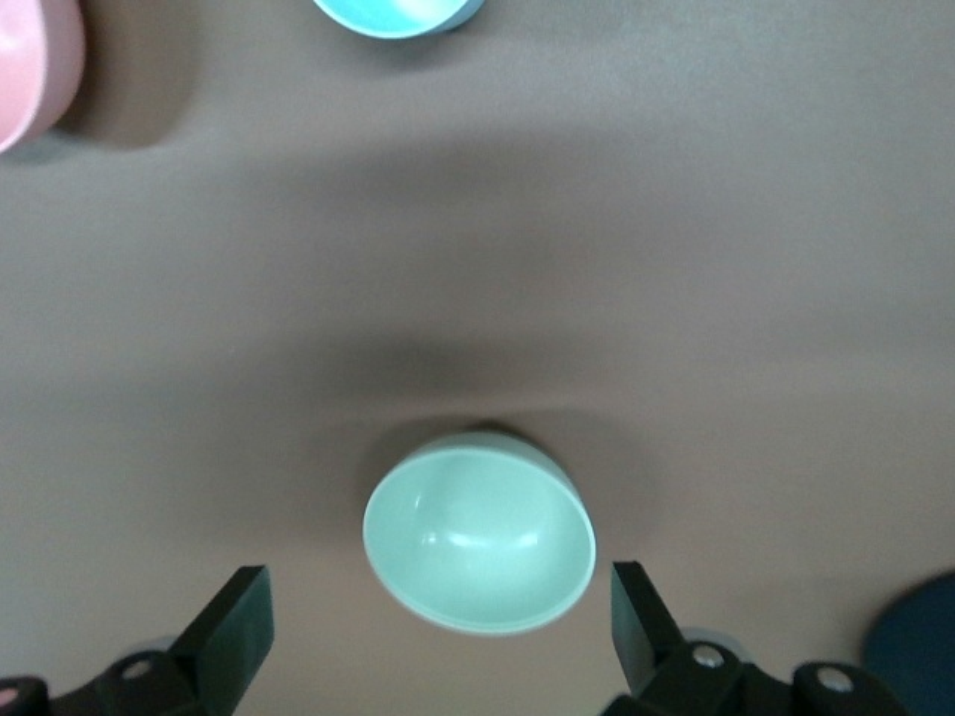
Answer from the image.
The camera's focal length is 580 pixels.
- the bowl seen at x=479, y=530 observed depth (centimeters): 38
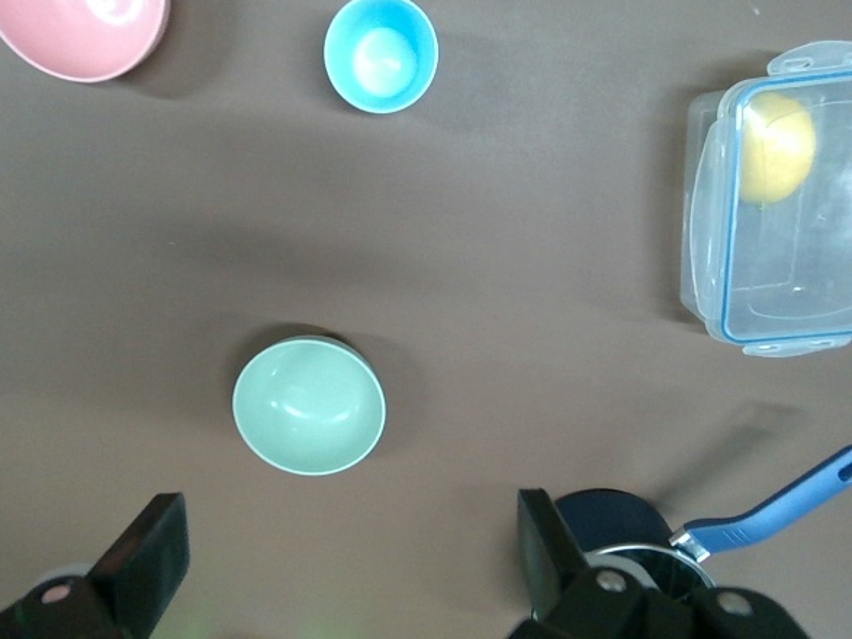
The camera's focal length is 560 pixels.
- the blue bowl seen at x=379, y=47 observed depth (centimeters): 44
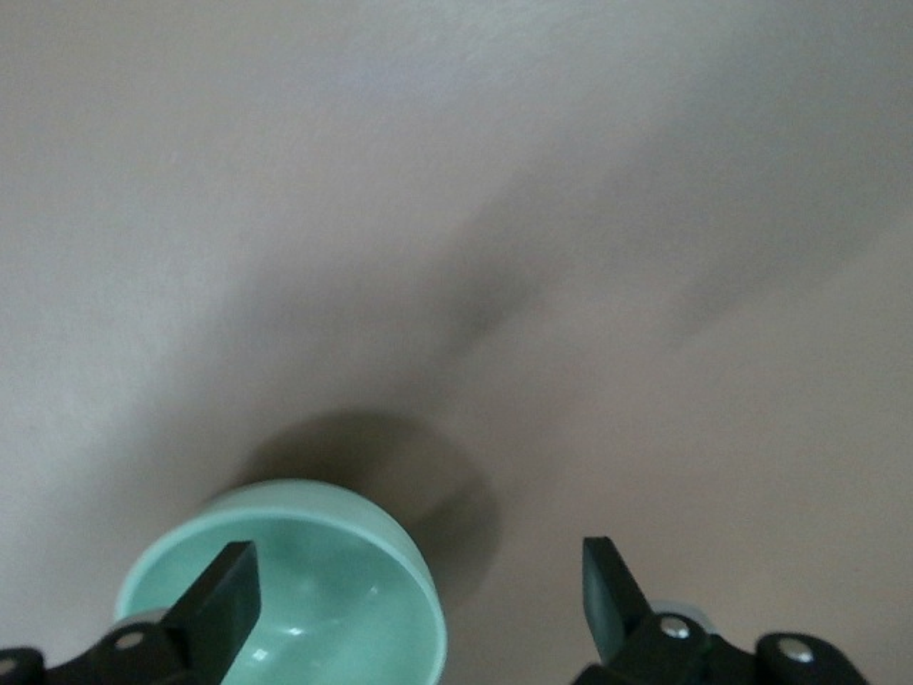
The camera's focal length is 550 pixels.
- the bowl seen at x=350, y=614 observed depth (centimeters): 27
